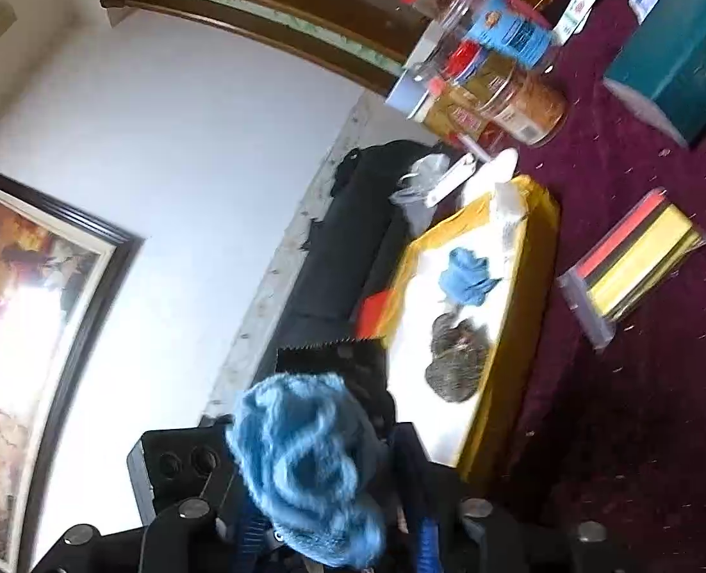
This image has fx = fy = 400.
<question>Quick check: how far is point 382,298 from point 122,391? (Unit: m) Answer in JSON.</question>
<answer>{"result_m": 1.16}</answer>
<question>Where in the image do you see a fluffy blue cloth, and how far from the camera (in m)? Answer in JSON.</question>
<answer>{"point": [309, 468], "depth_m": 0.08}</answer>
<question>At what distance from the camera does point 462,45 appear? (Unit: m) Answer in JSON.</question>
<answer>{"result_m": 0.36}</answer>
